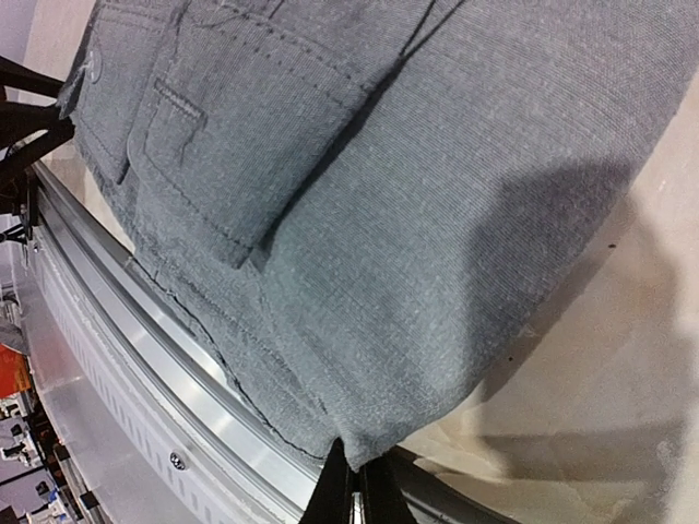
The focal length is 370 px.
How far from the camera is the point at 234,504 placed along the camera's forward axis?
13.6cm

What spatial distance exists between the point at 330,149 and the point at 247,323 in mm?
59

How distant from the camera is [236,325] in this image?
0.11m

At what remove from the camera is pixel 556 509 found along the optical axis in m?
0.07

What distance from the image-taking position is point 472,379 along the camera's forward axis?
0.07m

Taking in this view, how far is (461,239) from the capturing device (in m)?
0.07

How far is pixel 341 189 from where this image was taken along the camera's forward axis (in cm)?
8.2

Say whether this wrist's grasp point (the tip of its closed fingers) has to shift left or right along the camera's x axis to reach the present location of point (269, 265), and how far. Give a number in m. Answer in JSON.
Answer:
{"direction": "left", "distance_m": 0.023}

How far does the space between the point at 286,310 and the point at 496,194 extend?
0.192 ft

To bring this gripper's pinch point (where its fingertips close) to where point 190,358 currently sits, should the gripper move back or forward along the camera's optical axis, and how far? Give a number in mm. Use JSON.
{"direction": "forward", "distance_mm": 38}

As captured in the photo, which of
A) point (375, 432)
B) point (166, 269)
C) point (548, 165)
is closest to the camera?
point (548, 165)

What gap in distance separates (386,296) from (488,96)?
4.5cm

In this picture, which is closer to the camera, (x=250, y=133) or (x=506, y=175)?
(x=506, y=175)

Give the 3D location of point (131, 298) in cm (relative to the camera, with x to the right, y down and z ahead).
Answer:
(-10.4, 1.8, 15.5)

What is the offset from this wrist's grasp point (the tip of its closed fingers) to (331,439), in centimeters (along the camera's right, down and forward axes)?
(-0.7, -0.4, 0.2)

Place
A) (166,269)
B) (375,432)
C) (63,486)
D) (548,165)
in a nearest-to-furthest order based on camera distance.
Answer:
(548,165) → (375,432) → (166,269) → (63,486)

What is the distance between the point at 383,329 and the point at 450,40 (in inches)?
2.40

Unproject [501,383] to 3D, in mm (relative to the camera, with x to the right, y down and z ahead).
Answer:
(31, 25, 70)

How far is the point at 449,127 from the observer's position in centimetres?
6.6

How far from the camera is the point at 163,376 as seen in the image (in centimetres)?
14.9

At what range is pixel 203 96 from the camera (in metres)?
0.10

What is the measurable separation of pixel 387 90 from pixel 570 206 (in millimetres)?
43

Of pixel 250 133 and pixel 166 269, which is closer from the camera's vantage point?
pixel 250 133

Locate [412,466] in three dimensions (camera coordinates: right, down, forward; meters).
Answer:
(0.016, 0.053, 0.085)

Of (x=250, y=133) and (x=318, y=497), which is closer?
(x=318, y=497)

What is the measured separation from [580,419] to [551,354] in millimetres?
17

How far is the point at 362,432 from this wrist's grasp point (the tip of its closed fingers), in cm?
1.9
